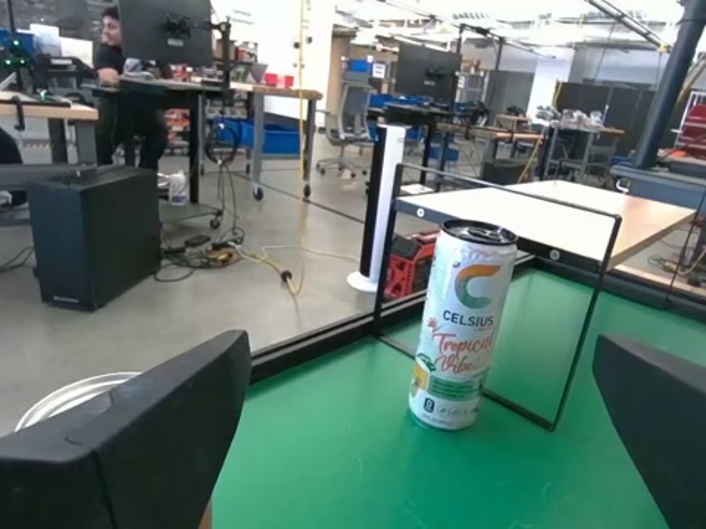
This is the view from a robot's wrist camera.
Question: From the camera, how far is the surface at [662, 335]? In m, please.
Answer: 0.569m

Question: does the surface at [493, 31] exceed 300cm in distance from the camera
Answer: yes

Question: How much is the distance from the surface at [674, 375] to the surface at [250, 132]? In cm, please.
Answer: 373.6cm

